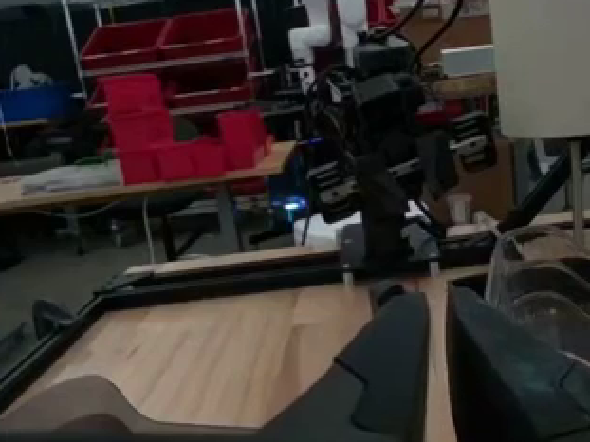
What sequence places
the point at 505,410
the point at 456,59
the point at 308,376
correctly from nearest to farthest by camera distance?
the point at 505,410 < the point at 308,376 < the point at 456,59

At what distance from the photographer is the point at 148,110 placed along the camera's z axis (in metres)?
2.301

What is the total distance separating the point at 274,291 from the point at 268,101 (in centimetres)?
284.9

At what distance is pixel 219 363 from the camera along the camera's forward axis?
613mm

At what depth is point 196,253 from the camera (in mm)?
3583

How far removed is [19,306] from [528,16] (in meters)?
3.524

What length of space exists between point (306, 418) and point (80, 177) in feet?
8.483

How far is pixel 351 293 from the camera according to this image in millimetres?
735

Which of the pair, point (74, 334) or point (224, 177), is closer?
point (74, 334)

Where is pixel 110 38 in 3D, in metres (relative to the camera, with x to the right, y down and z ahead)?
(-1.055, -1.066, 3.775)

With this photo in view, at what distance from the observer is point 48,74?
4611 mm

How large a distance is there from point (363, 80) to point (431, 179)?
4.82 inches

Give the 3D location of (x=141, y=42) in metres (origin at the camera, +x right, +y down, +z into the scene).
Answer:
(-0.881, -1.046, 3.757)

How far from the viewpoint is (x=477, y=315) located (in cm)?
8.9

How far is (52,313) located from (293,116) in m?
2.663

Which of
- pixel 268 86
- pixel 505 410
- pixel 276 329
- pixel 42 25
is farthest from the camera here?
pixel 42 25

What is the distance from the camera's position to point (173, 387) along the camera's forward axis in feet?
1.907

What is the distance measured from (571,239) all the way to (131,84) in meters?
1.907

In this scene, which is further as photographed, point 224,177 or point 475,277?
point 224,177

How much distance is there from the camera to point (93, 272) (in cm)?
396.2

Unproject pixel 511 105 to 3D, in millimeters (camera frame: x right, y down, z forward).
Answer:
(225, -121, 612)

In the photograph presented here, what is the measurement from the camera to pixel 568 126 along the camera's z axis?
568mm

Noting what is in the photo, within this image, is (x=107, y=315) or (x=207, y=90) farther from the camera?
(x=207, y=90)
